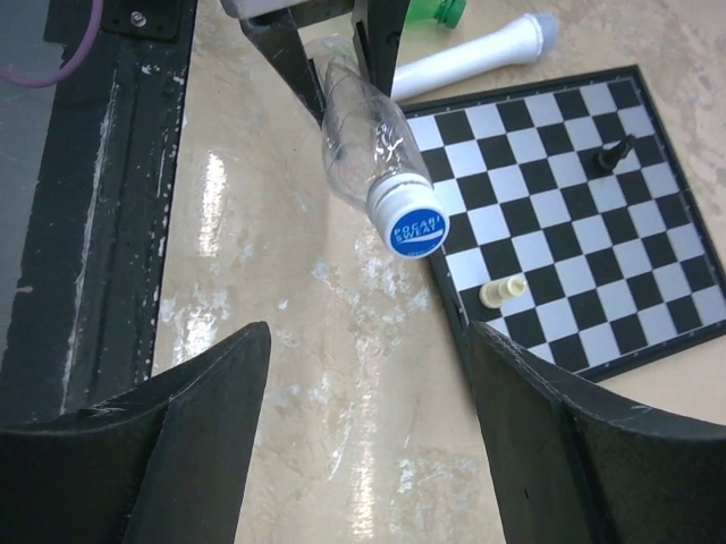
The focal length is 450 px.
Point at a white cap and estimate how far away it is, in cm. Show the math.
Position in the image: (406, 214)
Edge pixels: (387, 178), (428, 254)
Size in the image = √((428 − 387)² + (254 − 178)²) = 86 px
Physical size ≈ 3.7 cm
Depth = focal length × physical size / size in the image = 450 × 3.7 / 86 = 19.4 cm
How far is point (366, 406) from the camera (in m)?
0.405
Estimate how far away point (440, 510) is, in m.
0.398
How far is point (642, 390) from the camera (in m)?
0.452
